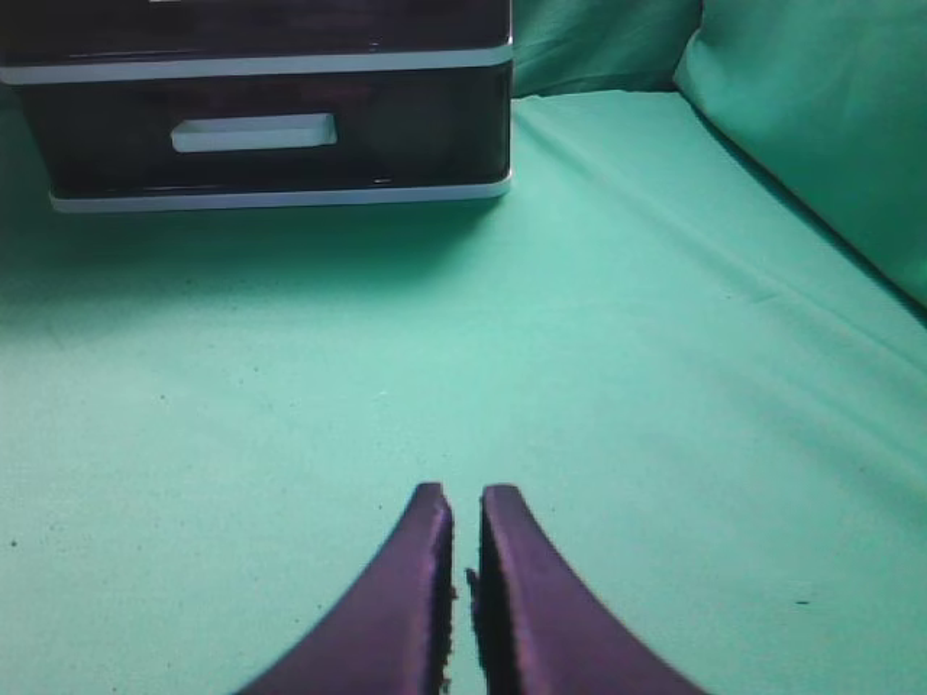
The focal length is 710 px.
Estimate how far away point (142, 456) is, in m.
0.31
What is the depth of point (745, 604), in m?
0.24
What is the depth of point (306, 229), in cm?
46.4
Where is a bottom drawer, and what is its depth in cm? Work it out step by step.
Location: (261, 138)
Edges: (41, 150), (508, 129)
Span in pixels = √((508 - 41)² + (150 - 129)²) = 467 px
True span ≈ 31.3 cm
Depth = focal length × true span / span in pixels = 710 × 31.3 / 467 = 47.6 cm
